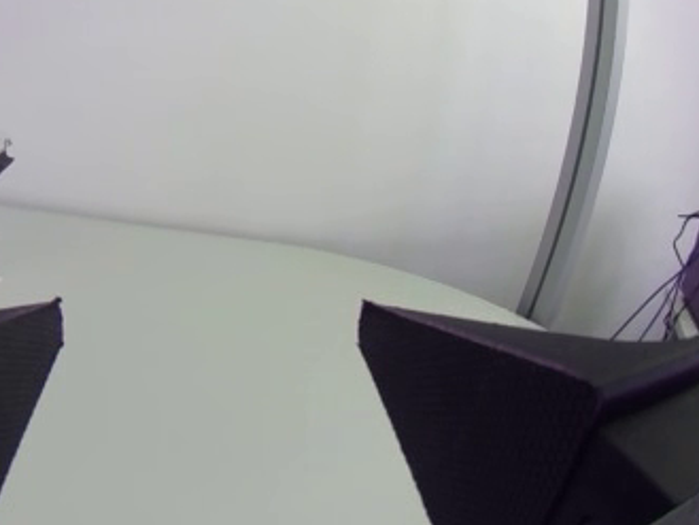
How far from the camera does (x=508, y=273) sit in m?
1.012

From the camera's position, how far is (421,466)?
0.087 metres

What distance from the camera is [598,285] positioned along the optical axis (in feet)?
3.773

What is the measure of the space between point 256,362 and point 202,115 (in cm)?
42.9

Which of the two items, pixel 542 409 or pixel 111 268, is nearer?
pixel 542 409

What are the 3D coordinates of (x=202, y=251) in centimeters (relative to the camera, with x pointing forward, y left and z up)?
(69.9, 21.8, 1.4)

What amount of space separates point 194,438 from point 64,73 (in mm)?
605

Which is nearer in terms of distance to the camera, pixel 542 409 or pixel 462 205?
pixel 542 409

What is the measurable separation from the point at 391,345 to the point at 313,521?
279mm

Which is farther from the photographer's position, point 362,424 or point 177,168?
point 177,168

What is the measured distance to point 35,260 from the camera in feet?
1.734

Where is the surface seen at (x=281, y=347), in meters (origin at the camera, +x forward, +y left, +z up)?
(0.521, 0.071, -0.093)

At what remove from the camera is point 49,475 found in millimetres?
269

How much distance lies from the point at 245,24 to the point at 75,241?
42.7cm

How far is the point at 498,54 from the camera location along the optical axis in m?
0.816

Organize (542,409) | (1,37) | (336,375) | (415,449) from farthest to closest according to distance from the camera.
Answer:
(1,37) → (336,375) → (415,449) → (542,409)

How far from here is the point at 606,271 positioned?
114.1 centimetres

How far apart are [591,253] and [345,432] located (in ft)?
3.035

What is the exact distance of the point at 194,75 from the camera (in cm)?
68.5

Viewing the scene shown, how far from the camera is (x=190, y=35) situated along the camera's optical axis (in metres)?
0.657

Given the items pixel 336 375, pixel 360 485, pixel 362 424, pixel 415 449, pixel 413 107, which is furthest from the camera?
pixel 413 107

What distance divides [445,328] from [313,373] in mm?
427

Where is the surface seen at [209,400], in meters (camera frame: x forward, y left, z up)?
(0.407, 0.118, -0.126)
